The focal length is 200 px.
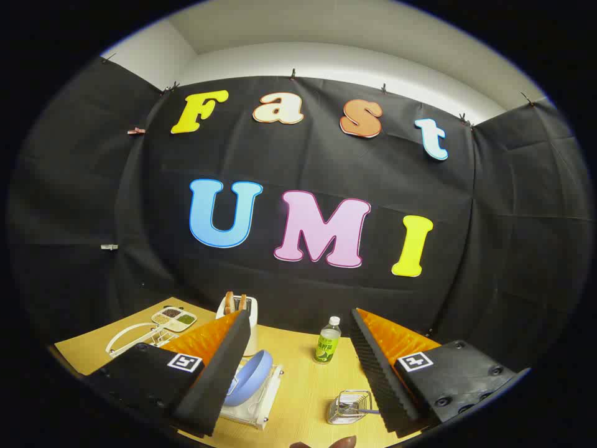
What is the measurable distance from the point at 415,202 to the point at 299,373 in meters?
0.855

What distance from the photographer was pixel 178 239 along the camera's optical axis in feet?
2.545

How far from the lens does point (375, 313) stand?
30.46 inches

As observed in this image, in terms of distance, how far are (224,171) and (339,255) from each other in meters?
0.600

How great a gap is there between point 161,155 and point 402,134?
113.7 cm

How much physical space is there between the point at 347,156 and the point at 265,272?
0.623 m

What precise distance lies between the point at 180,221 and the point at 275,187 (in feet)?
1.463

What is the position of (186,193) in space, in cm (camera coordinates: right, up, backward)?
(-47.6, 15.5, -77.0)

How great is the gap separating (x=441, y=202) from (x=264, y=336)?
3.247 feet

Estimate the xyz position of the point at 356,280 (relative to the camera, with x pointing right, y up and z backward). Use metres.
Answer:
(0.232, -0.260, -0.772)

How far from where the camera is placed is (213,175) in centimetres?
76.8

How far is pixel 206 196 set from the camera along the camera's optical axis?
0.767 metres

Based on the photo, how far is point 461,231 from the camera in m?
0.772

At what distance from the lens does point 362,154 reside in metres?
0.766

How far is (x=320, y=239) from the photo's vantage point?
2.515 ft

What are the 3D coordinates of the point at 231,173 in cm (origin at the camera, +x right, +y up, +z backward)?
(-26.9, 23.5, -76.8)

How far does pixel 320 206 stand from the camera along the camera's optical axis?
76.7 cm

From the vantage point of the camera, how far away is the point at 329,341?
1.551 ft
